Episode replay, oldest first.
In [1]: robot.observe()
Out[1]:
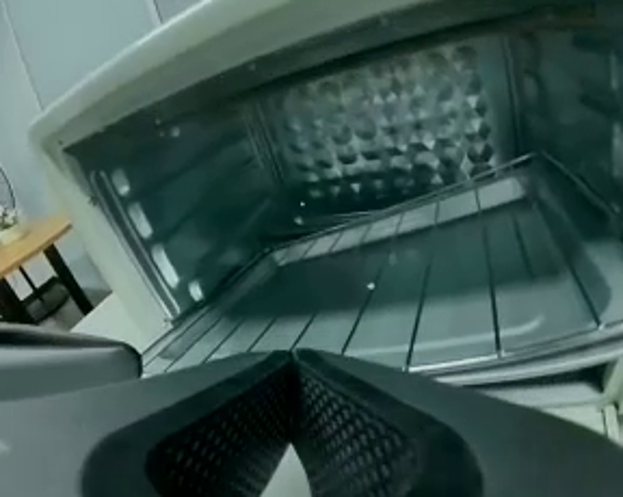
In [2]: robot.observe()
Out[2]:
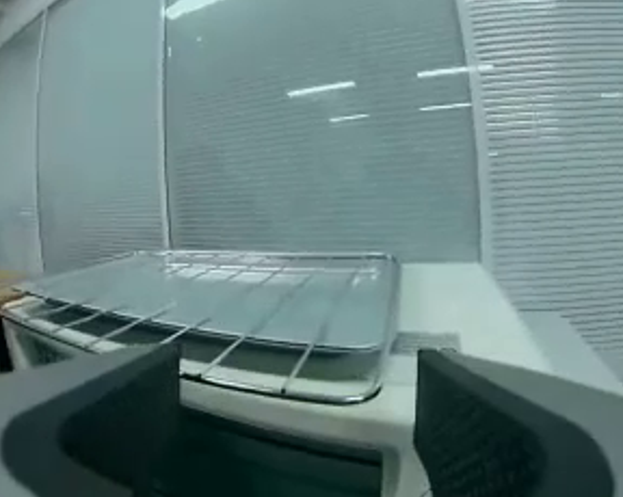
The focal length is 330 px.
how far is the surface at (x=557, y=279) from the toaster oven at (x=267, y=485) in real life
812 mm
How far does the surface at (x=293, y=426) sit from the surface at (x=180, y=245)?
1149 mm
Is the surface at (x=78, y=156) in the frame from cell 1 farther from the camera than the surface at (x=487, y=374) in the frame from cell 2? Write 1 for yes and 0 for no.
1
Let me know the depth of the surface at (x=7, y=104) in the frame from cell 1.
1480 mm
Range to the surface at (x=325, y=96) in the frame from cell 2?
884 mm
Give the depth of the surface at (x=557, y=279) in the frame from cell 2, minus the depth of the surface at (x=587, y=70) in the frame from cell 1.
636 mm
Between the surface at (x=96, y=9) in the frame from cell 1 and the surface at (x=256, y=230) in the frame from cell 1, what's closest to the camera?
the surface at (x=256, y=230) in the frame from cell 1
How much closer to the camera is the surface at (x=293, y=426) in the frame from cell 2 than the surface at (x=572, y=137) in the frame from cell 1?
32 mm
